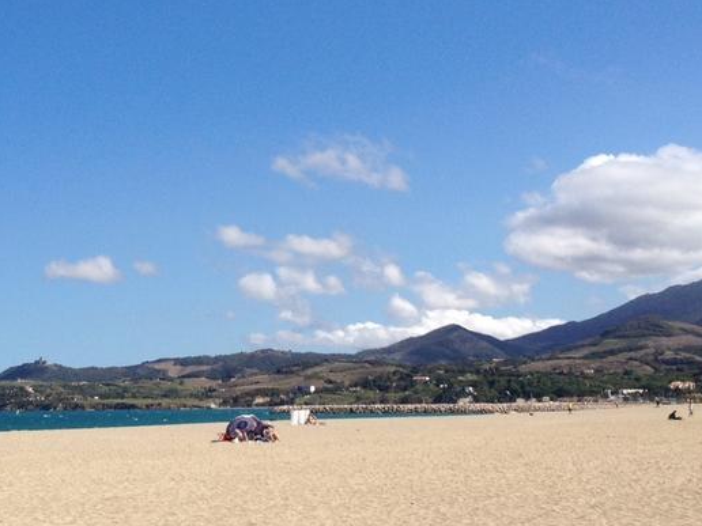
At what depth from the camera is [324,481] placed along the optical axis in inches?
940

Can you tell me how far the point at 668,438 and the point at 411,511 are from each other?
30.6 m

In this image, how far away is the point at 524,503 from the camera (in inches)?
738

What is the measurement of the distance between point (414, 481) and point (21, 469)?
44.4 feet

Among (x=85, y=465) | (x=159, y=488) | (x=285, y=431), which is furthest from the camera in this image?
(x=285, y=431)

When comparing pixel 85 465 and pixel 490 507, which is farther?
pixel 85 465

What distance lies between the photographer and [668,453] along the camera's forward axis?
33.7 m

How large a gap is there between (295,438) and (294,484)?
2677cm

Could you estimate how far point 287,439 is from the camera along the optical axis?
156 feet

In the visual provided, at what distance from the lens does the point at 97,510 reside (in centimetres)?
1779

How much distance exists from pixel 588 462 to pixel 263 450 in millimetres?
14395

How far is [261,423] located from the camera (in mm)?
46007

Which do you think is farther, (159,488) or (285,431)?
(285,431)

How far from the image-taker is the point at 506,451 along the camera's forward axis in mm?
35654

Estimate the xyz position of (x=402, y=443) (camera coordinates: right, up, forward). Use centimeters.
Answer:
(239, -882, 4316)

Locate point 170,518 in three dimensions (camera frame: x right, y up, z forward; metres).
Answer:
(-3.45, -4.92, 16.60)

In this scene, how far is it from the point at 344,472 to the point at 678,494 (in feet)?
32.3

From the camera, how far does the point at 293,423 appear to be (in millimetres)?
70728

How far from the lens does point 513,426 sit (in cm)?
6922

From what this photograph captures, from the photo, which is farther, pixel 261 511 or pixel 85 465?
pixel 85 465

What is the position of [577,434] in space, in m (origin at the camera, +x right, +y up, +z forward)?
(12.53, -9.72, 51.13)

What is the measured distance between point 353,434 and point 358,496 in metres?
34.9

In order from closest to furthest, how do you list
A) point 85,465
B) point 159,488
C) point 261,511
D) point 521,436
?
point 261,511, point 159,488, point 85,465, point 521,436
